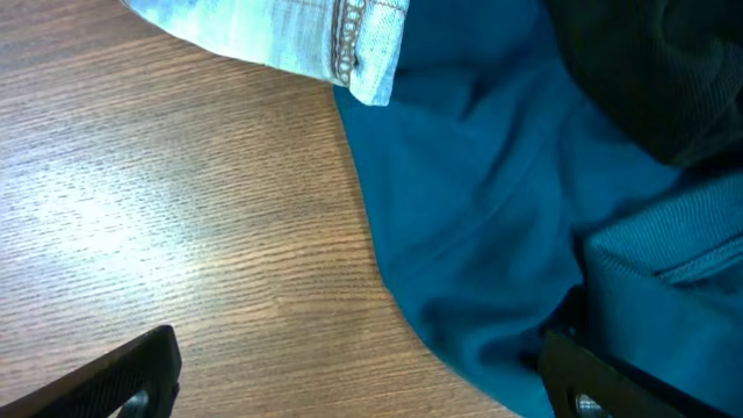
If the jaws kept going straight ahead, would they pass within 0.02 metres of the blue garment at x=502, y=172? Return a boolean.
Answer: false
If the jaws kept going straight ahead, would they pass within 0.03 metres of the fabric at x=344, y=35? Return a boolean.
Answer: false
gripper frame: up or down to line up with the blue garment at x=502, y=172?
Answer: up
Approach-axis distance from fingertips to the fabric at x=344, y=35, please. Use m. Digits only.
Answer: 0.049
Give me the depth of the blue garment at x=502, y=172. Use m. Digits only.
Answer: 0.155
